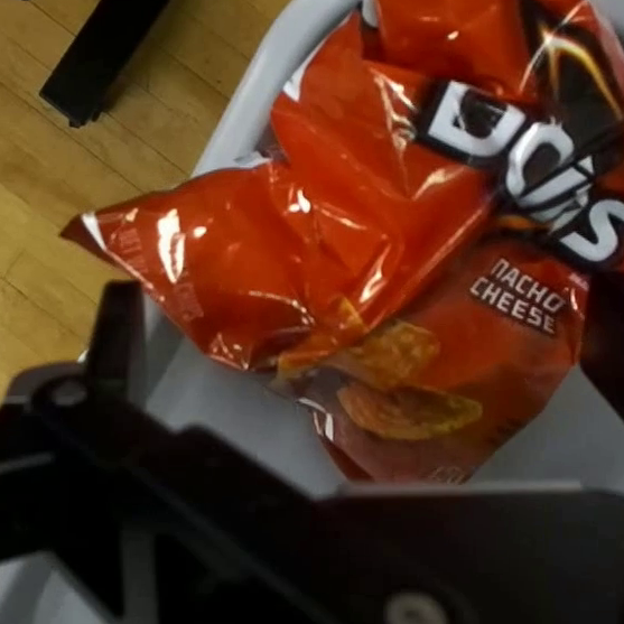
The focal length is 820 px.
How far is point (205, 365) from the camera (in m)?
0.254
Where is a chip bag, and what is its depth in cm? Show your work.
Pixel: (370, 266)
Edge pixels: (257, 371), (588, 3)
Size in the image = sqrt((588 - 257)^2 + (371 - 3)^2) = 495 px
Physical size: about 10.3 cm
Depth = focal length * physical size / size in the image = 820 * 10.3 / 495 = 17.1 cm
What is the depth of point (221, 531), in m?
0.081
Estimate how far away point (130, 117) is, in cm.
113.1
